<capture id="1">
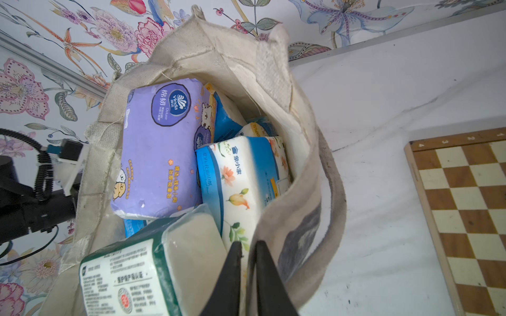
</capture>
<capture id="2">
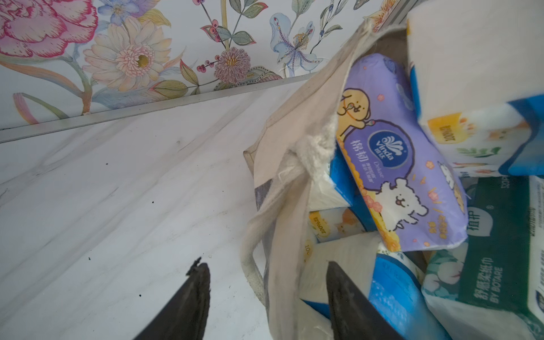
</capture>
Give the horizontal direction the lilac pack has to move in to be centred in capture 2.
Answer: left
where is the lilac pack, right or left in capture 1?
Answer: left
